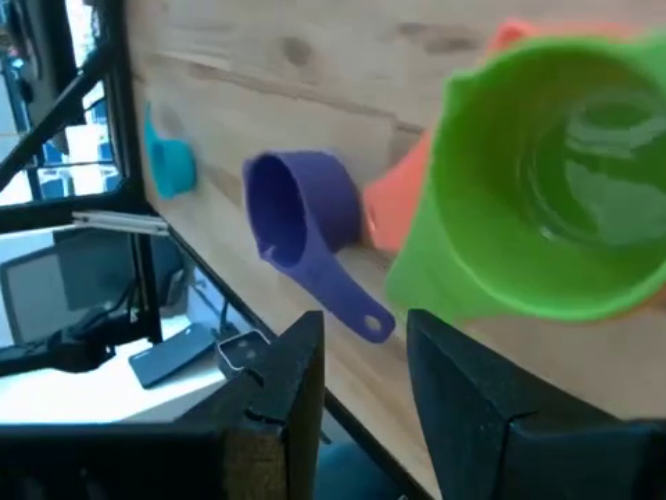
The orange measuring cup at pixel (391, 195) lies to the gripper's right.
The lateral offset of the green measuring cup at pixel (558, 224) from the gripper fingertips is seventy-eight millimetres to the right.
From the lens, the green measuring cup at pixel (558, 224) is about one hundred seventy-two millimetres away.
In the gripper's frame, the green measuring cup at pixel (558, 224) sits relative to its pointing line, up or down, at five millimetres up.
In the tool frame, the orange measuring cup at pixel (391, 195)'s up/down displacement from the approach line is eleven millimetres up.
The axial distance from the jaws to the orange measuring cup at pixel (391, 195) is ninety-two millimetres.
